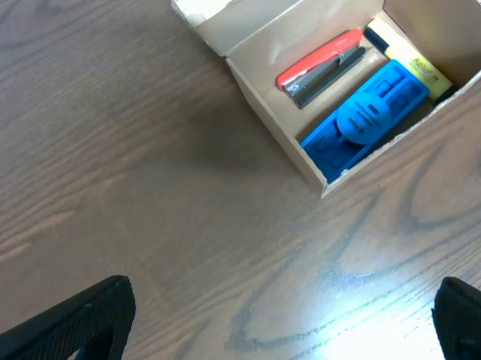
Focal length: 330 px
1. sideways offset the box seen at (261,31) vs gripper
[inches] Just the number. Positive means right.
-0.6
2. From the tips of the fingers, how far forward along the approach axis is the blue magnetic whiteboard duster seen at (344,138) (inches)? Just the number.
9.3
3. Could you estimate how far the red marker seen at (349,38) is from the fingertips of the gripper (inches)? Just the number.
12.5
